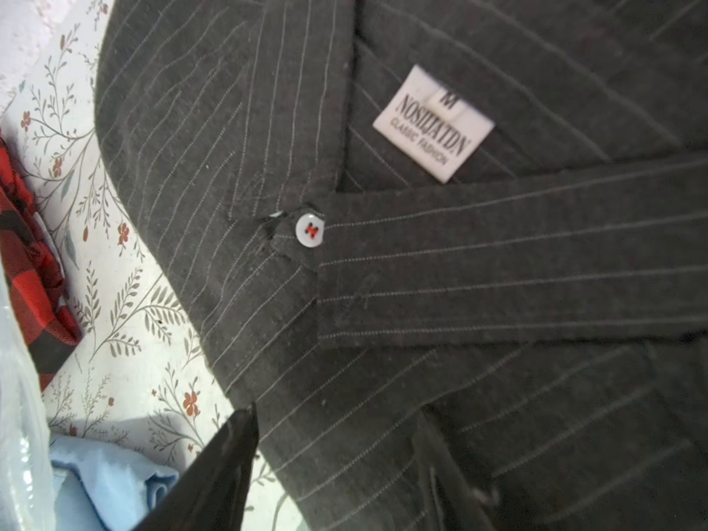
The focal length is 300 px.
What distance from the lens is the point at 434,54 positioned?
10.1 centimetres

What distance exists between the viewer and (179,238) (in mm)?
144

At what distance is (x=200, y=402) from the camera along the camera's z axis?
16.1 cm

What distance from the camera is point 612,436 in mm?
85

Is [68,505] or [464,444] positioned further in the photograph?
[68,505]

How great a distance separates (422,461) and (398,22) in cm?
13.4

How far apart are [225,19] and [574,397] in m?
0.192

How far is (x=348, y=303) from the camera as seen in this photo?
0.341 feet

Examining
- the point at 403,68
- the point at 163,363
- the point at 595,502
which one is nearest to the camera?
the point at 595,502

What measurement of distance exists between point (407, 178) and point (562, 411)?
7.9 centimetres

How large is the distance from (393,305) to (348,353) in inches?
0.91

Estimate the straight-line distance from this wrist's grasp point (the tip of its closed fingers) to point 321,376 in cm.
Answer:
1.8

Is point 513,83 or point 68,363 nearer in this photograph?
point 513,83

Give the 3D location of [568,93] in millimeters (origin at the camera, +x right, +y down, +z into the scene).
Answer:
(62, -46, 89)

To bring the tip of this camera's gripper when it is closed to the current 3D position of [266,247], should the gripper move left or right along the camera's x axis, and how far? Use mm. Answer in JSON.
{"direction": "left", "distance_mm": 30}

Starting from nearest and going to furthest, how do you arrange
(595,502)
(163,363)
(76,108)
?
(595,502) < (163,363) < (76,108)

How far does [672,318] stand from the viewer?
79mm

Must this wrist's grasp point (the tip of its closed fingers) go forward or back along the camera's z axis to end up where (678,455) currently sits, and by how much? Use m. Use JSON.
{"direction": "back", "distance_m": 0.017}

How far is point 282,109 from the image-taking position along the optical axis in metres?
0.119

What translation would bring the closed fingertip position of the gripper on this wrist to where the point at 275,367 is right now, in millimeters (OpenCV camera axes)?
(-25, -12, 19)

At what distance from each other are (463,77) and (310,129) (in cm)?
5.5

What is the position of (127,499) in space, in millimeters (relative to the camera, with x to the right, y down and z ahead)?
(-133, 127, 166)

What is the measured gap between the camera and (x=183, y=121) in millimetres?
145

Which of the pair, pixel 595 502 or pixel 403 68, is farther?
pixel 403 68

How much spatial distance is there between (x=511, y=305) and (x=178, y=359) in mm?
172

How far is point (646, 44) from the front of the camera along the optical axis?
0.276 ft

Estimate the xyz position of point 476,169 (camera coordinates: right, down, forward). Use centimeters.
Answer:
(3.8, -2.8, 9.7)
